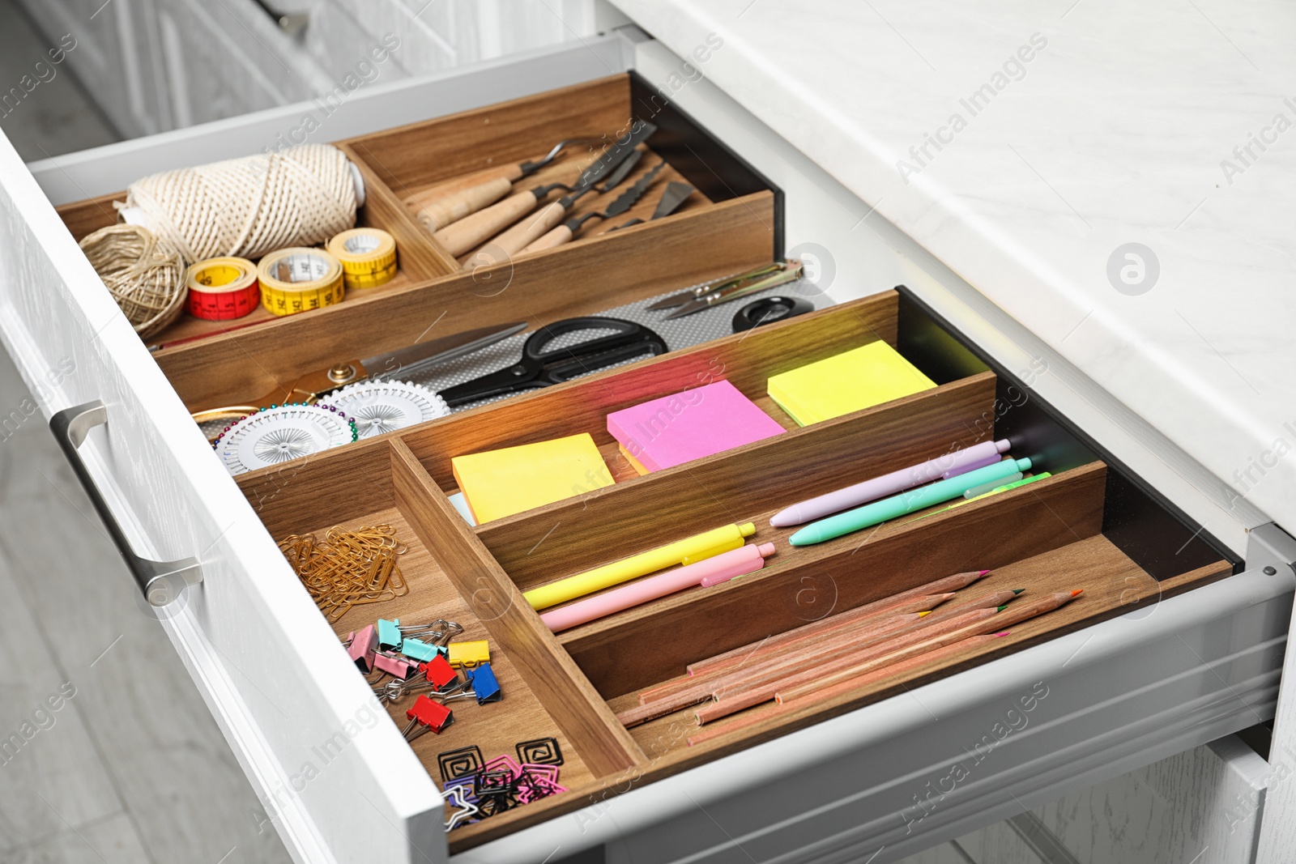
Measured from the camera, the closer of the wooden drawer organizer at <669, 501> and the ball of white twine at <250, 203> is the wooden drawer organizer.
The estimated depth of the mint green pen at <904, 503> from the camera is 118.0 centimeters.
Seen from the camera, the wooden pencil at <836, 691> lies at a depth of 106.4 centimeters.
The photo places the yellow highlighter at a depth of 115.6 centimeters.
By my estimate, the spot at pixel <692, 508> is 118.7 centimeters from the camera.
